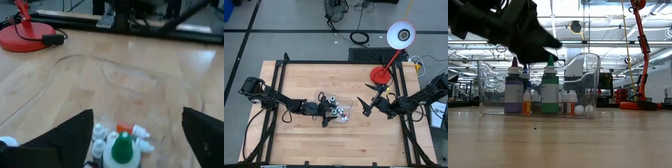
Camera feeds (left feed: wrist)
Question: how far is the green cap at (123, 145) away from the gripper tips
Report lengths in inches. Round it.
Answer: 2 in

